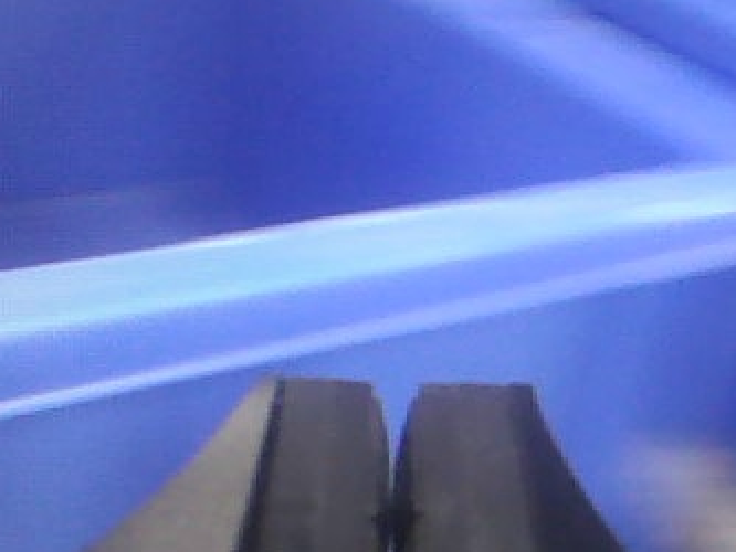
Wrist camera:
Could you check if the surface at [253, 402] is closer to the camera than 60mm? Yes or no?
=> No.
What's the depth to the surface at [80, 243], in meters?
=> Roughly 0.520m.
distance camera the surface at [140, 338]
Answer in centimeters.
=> Roughly 17.8cm.
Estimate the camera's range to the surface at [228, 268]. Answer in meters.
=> Roughly 0.186m.
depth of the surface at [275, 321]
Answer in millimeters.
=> Roughly 189mm.
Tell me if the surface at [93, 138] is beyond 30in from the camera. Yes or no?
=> No.
